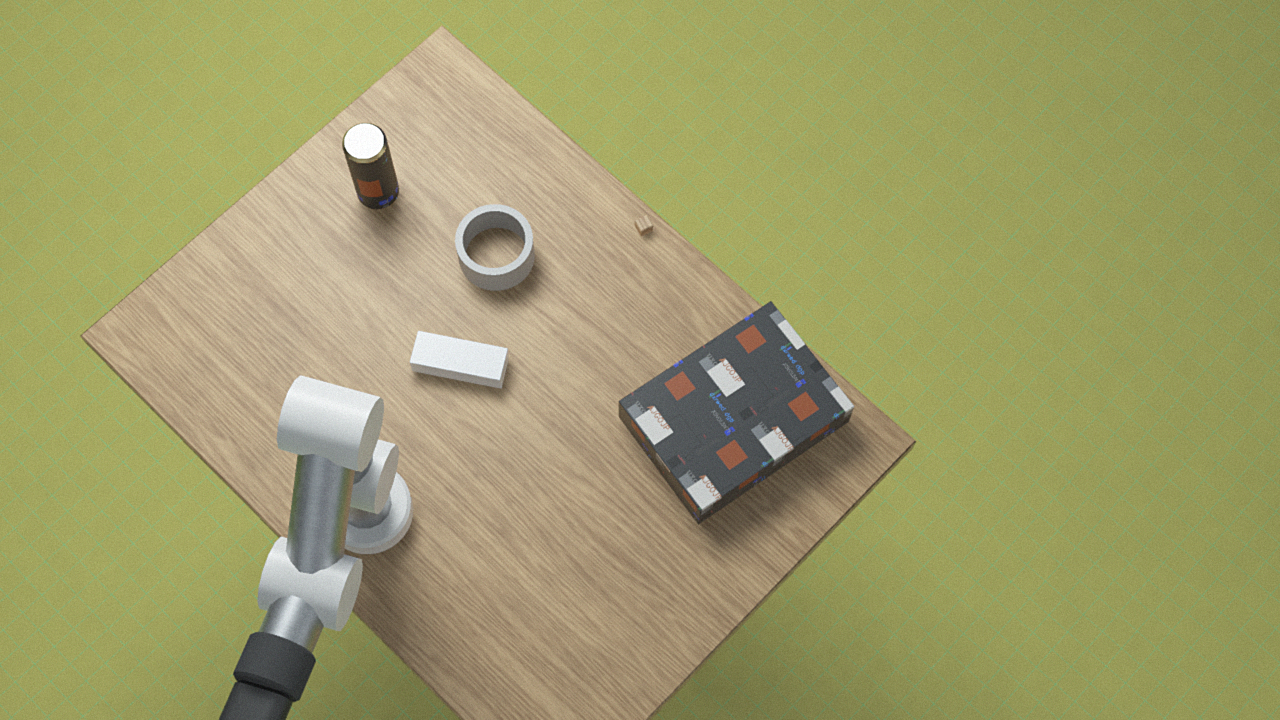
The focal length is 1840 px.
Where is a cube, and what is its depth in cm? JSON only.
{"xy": [643, 225], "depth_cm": 225.3}
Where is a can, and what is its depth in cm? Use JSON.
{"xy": [371, 165], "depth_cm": 216.4}
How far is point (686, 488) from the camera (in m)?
2.092
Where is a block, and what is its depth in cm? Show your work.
Location: (459, 359)
Endpoints: (413, 350), (505, 368)
Apparent size = √((505 - 413)² + (368 - 350)²) = 94 px
Physical size ≈ 11.2 cm
Depth = focal length · physical size / apparent size = 1840 · 11.2 / 94 = 219.2 cm
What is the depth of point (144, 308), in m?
2.227
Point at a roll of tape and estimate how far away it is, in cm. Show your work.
Location: (488, 221)
Endpoints: (488, 205), (502, 289)
Apparent size = √((502 - 488)² + (289 - 205)²) = 85 px
Physical size ≈ 10.6 cm
Depth = focal length · physical size / apparent size = 1840 · 10.6 / 85 = 229.5 cm
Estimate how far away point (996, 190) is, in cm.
322.2
